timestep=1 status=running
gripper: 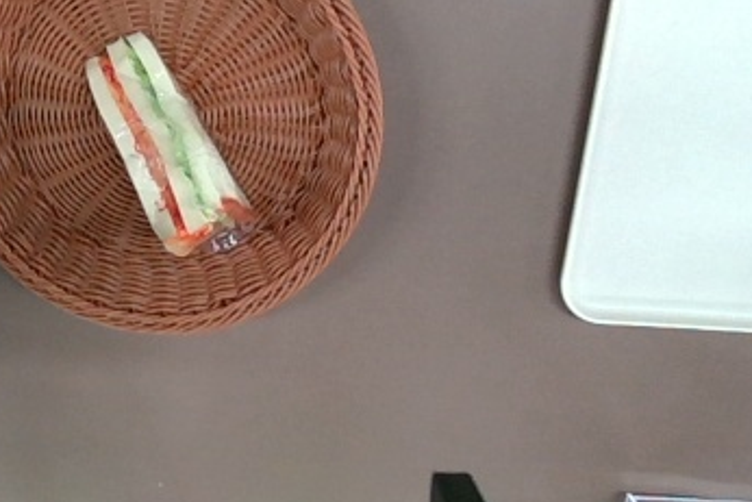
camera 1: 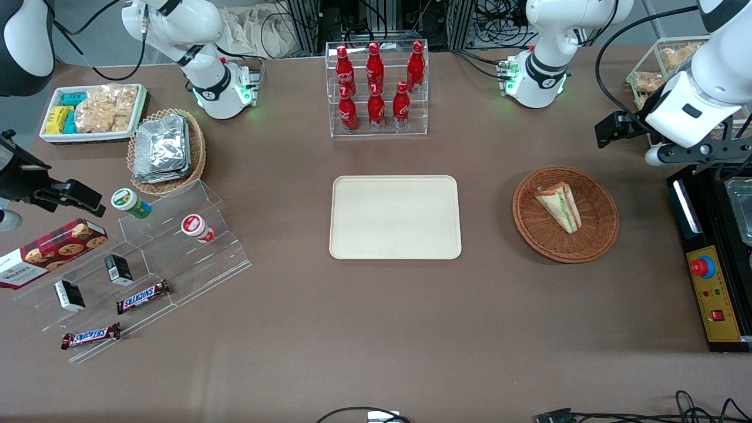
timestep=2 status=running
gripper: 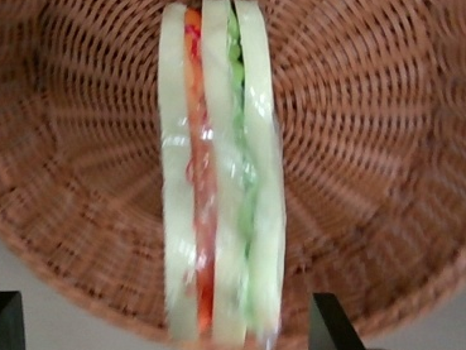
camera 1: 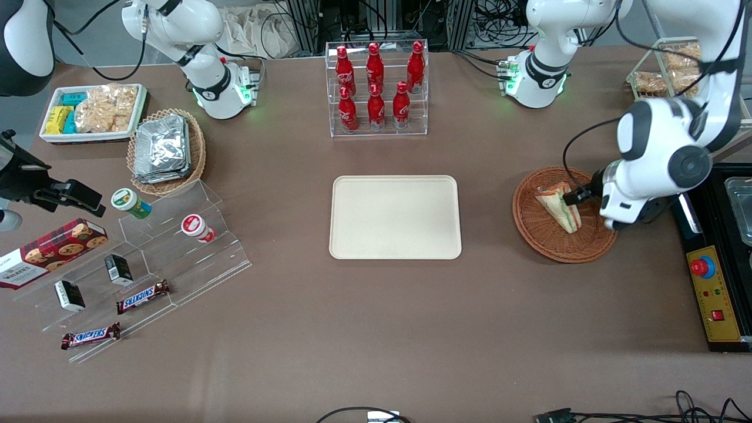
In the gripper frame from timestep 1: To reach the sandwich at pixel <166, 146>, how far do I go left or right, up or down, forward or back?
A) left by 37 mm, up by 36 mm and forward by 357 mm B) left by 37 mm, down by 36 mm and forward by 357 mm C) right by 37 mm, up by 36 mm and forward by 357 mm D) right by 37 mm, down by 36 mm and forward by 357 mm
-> A) left by 37 mm, up by 36 mm and forward by 357 mm
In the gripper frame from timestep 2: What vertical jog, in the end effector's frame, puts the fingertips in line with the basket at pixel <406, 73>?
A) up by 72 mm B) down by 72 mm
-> A) up by 72 mm
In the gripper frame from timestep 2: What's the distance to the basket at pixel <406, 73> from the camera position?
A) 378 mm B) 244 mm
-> B) 244 mm
